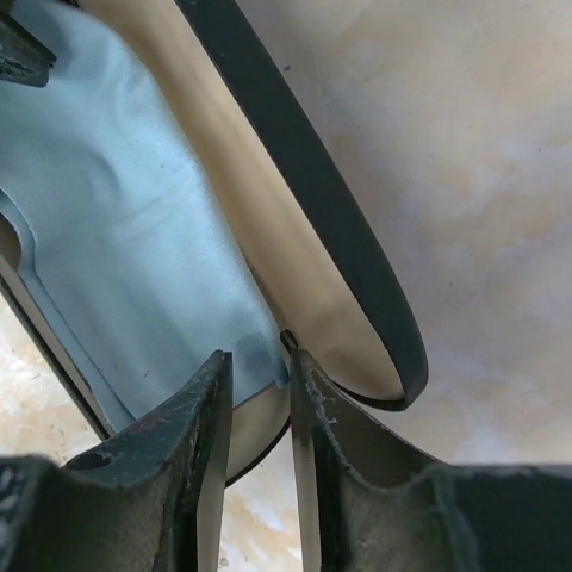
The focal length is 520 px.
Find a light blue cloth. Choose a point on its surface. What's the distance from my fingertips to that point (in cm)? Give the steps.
Where the fingertips would meet: at (260, 360), depth ≈ 14.9 cm
Light blue cloth: at (68, 149), depth ≈ 14.7 cm
Forward = object depth - fingertip depth = 14.7 - 14.9 = -0.2 cm
Right of the fingertips ≈ -5.5 cm
Down from the fingertips ≈ -6.0 cm
Straight-line distance = √(forward² + right² + down²) = √((-0.2)² + (-5.5)² + (-6.0)²) = 8.1 cm
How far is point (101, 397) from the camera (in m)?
0.142
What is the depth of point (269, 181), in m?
0.148
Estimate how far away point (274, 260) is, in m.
0.157
